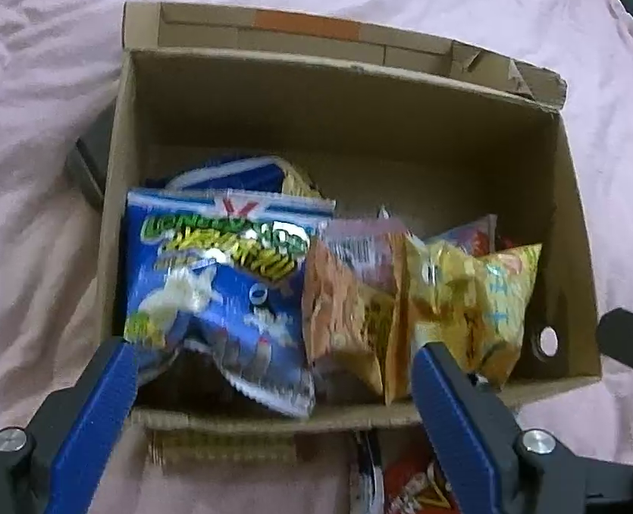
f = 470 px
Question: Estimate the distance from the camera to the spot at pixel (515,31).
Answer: I'd estimate 678 mm.

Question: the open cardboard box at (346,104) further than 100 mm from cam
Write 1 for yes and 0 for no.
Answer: 1

